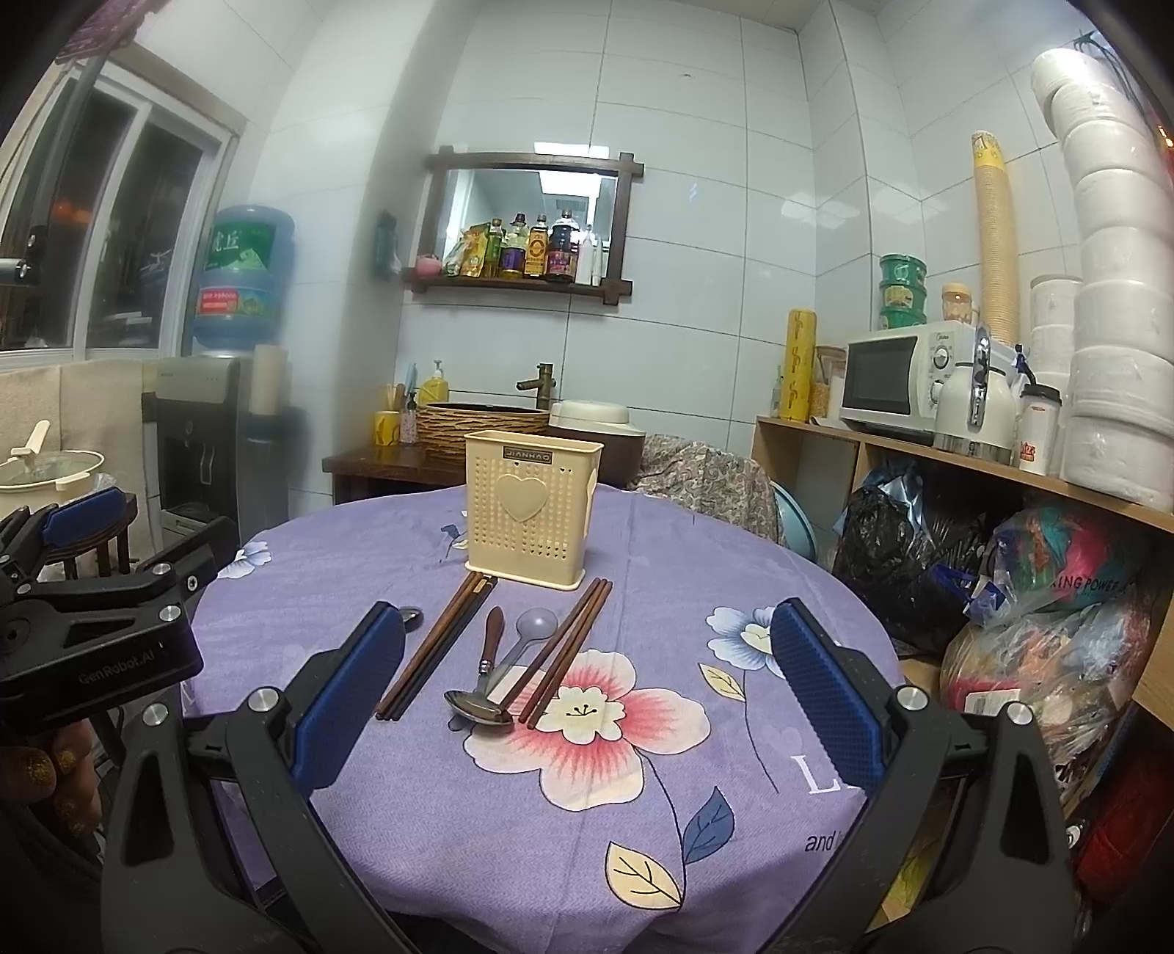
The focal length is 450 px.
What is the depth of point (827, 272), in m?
1.330
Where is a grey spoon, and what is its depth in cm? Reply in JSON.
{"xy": [536, 624], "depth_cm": 37.9}
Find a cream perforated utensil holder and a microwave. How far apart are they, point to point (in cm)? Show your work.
Cream perforated utensil holder: pixel (532, 488), depth ≈ 46.1 cm
Microwave: pixel (899, 369), depth ≈ 85.4 cm
Offset across the image ≈ 83.0 cm
Depth offset = 85.4 − 46.1 = 39.3 cm
Distance = √(offset across the image² + depth offset²) = √(83.0² + 39.3²) = 91.8 cm
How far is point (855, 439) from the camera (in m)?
0.910
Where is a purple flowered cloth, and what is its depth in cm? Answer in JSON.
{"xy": [674, 803], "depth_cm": 20.3}
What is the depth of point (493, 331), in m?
1.441
